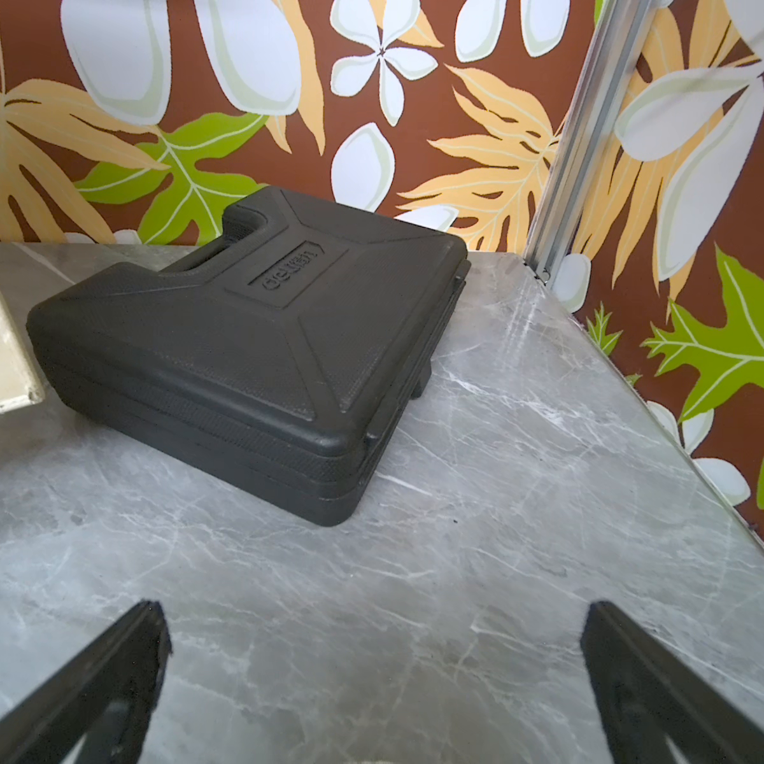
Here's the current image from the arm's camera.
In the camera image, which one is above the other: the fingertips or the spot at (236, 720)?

The fingertips.

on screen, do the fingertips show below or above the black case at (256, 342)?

Below.

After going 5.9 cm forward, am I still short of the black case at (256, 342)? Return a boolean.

True

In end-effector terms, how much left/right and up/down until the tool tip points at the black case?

Left: 6.1 cm, up: 0.8 cm.

